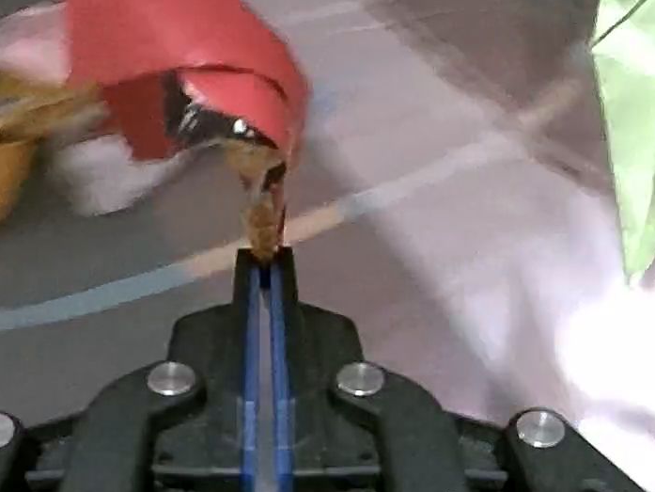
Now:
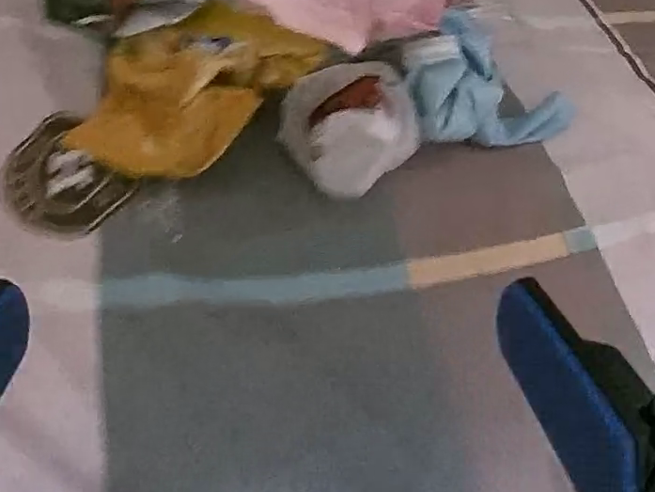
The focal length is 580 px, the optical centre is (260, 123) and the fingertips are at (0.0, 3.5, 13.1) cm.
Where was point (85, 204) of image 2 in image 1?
out of view
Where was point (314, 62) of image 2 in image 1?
[81, 103]
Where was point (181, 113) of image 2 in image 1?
out of view
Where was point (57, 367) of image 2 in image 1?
out of view
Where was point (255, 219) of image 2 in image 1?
[52, 249]
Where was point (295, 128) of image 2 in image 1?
[67, 165]
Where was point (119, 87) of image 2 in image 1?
out of view
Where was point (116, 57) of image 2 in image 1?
out of view
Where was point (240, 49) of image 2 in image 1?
[11, 109]
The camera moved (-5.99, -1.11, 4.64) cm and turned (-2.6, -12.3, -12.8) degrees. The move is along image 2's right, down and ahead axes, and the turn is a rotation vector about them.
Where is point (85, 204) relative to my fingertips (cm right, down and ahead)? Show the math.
Match in image 1: out of view, so can't triangulate
Depth ≈ 29.0 cm
Right of the camera ≈ -9.1 cm
Down from the camera ≈ 4.2 cm
Offset = (right, down, depth) - fingertips = (-9.1, 4.2, 29.0) - (0.0, 3.5, 13.1) = (-9.1, 0.7, 15.9) cm
Between the fingers? no
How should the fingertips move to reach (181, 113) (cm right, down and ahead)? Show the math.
Match in image 1: out of view, so can't triangulate
Depth ≈ 28.9 cm
Right of the camera = (x - centre x) * depth / focal length = (181 - 260) * 28.9 / 580 = -3.9 cm
Down from the camera = (y - centre y) * depth / focal length = (113 - 123) * 28.9 / 580 = -0.5 cm
Offset = (right, down, depth) - fingertips = (-3.9, -0.5, 28.9) - (0.0, 3.5, 13.1) = (-3.9, -4.0, 15.8) cm
Between the fingers? no
